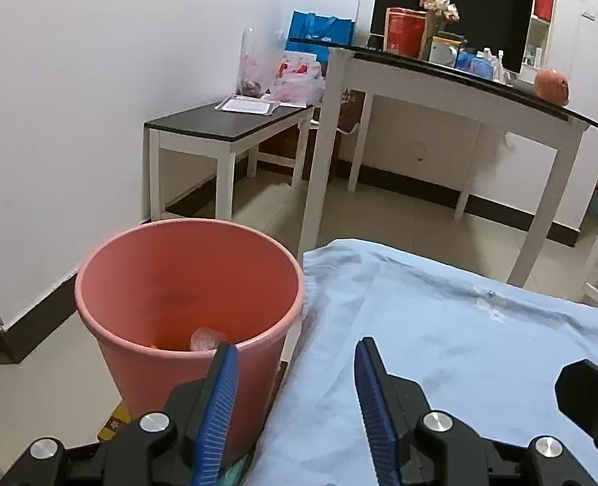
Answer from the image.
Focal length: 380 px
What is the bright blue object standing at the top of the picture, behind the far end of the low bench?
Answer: It appears to be a blue bag with handles.
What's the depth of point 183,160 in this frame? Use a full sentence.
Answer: The estimated depth of point 183,160 from the camera is 1.378 m.
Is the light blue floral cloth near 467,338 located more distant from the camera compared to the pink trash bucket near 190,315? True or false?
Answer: False.
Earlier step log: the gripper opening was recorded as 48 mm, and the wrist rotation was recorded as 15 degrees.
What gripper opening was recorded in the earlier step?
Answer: The recorded gripper opening was 48 mm.
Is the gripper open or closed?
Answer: It is open.
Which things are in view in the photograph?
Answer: The view includes a bucket, a cloth-covered surface, a table, a bench, several bags and containers, and the gripper's fingers.
